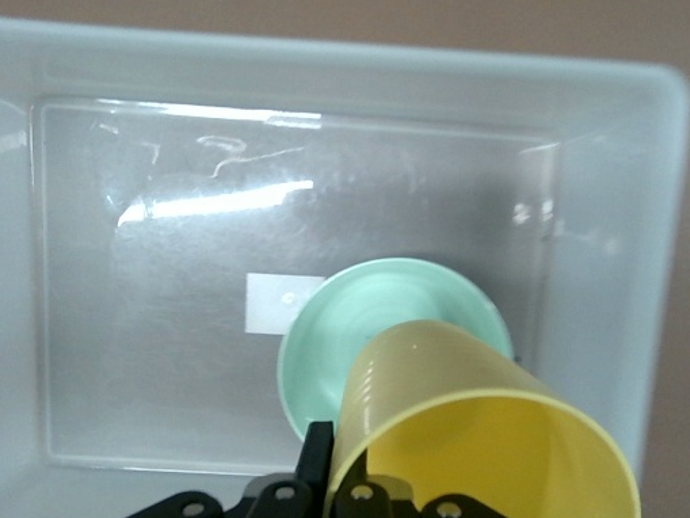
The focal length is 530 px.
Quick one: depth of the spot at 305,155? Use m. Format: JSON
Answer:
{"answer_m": 0.301}
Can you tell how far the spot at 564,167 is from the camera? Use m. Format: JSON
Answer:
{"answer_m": 0.294}
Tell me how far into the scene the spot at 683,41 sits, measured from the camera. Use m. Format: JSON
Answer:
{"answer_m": 0.291}
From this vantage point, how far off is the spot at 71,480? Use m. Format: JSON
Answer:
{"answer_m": 0.310}
